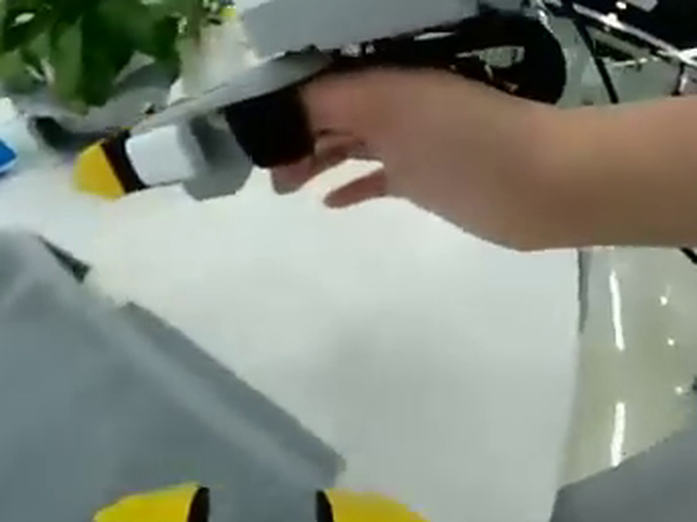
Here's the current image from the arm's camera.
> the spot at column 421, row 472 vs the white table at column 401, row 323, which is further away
white table at column 401, row 323
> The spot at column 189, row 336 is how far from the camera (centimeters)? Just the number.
21.3
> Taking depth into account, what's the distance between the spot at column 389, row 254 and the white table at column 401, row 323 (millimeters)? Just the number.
80
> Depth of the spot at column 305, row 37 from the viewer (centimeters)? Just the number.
11.9
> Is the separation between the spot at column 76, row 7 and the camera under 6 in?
nope
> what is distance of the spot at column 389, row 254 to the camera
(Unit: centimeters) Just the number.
32.4
